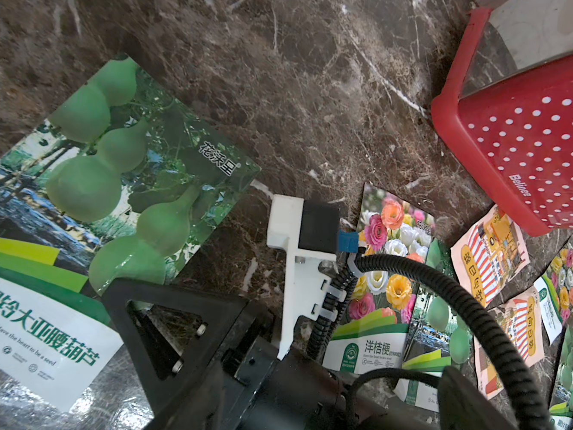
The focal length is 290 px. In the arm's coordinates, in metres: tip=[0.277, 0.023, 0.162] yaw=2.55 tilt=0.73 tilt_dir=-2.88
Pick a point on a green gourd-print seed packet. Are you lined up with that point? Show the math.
Green gourd-print seed packet: at (74, 211)
Spot straight below the gripper: (256, 323)
Gap right in the picture ≈ -0.094 m
Gap up in the picture ≈ 0.061 m
Picture right, in the arm's axes = (cos(yaw), sin(yaw)) = (cos(2.55), sin(2.55)) = (-0.830, 0.558)
Picture up, in the arm's axes = (-sin(yaw), cos(yaw)) = (-0.558, -0.830)
Move = gap right * picture right + gap up * picture up = -0.094 * (-0.830, 0.558) + 0.061 * (-0.558, -0.830) = (0.044, -0.103) m
New position = tip + move = (0.277, 0.023) + (0.044, -0.103) = (0.321, -0.080) m
Length of the move = sqrt(0.044^2 + (-0.103)^2) = 0.112 m
Lined up (within 0.02 m)? 0.112 >= 0.02, so no
